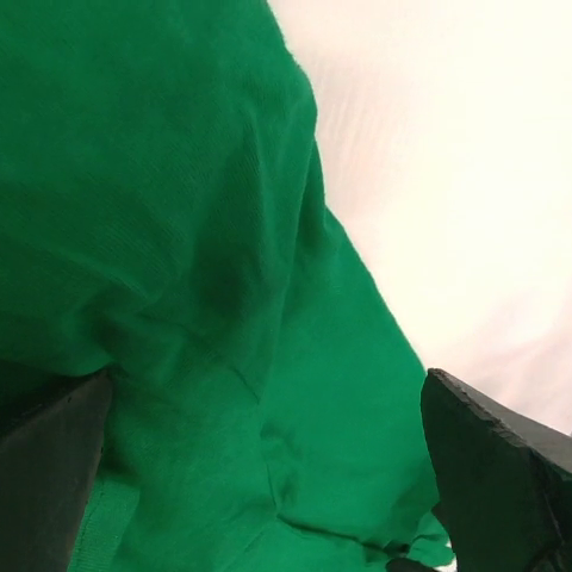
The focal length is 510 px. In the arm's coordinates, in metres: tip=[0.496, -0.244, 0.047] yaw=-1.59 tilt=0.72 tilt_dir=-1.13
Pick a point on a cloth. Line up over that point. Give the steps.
Cloth: at (136, 238)
Where the gripper would land: (250, 361)
Offset right in the picture ≈ -0.027 m
Offset up in the picture ≈ 0.047 m
Picture right, in the arm's axes = (cos(yaw), sin(yaw)) = (cos(-1.59), sin(-1.59)) = (-0.019, -1.000)
Picture up, in the arm's axes = (-sin(yaw), cos(yaw)) = (1.000, -0.019)
Move = offset right × picture right + offset up × picture up = -0.027 × (-0.019, -1.000) + 0.047 × (1.000, -0.019) = (0.048, 0.026) m
New position = tip + move = (0.496, -0.244) + (0.048, 0.026) = (0.544, -0.218) m
Distance to move = √(0.048² + 0.026²) = 0.055 m
Lined up to begin with (within 0.02 m)? 0.055 ≥ 0.02, so no
